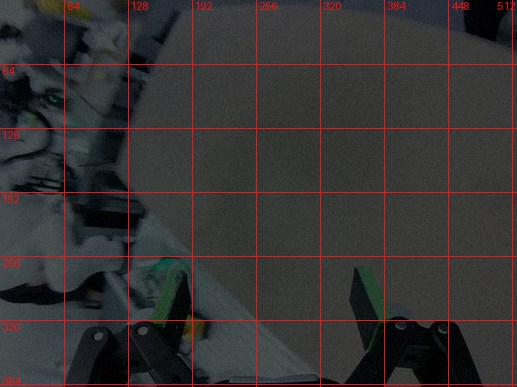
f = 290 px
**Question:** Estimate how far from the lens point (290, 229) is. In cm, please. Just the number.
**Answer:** 48.4

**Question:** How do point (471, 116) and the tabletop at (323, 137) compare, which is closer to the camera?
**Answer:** point (471, 116)

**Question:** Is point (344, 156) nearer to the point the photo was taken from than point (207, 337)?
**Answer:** Yes.

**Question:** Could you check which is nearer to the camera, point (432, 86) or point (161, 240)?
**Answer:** point (432, 86)

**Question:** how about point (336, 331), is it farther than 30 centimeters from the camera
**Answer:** Yes.

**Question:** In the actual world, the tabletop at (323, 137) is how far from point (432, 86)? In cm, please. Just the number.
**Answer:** 19.7

